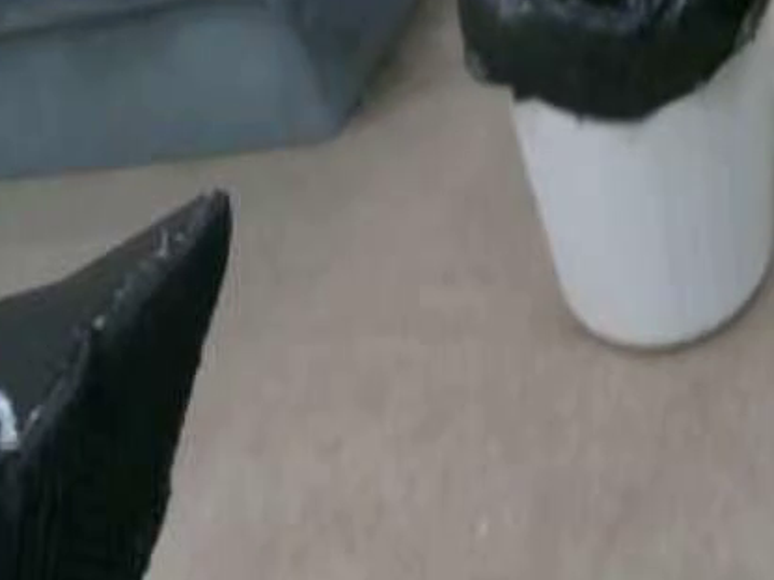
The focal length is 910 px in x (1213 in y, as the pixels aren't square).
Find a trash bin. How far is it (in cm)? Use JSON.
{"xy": [661, 28], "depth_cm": 59.8}
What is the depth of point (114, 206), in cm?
119.2
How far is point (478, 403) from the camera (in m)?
0.777
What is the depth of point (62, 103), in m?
1.226
